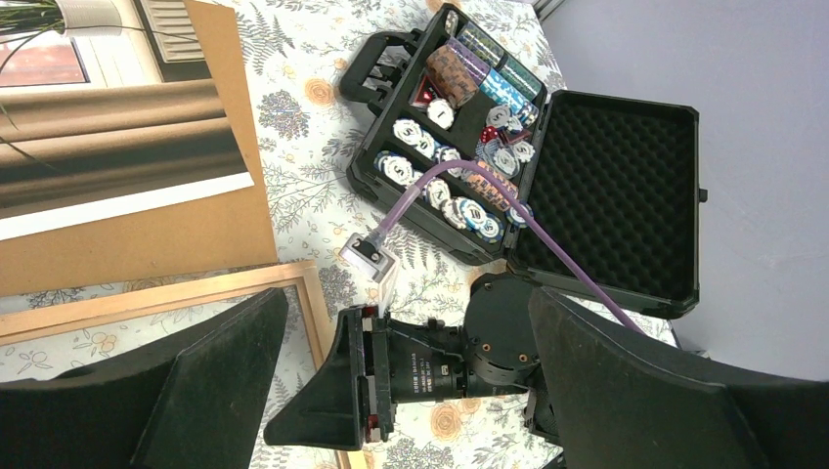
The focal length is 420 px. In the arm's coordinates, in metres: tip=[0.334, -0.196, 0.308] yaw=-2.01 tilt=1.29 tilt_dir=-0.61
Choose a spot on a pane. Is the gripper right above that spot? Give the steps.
Pane: pixel (44, 63)
Spot straight below the gripper: (254, 358)
Offset right in the picture ≈ -0.211 m
Offset up in the picture ≈ 0.239 m
Picture right, in the arm's axes = (cos(yaw), sin(yaw)) = (cos(-2.01), sin(-2.01)) = (-0.425, -0.905)
Picture up, in the arm's axes = (-sin(yaw), cos(yaw)) = (0.905, -0.425)
Move = offset right × picture right + offset up × picture up = -0.211 × (-0.425, -0.905) + 0.239 × (0.905, -0.425) = (0.306, 0.089) m
Goal = tip + move = (0.334, -0.196) + (0.306, 0.089) = (0.640, -0.107) m
Distance to move = √(0.306² + 0.089²) = 0.319 m
Lined up (within 0.02 m)? 0.319 ≥ 0.02, so no
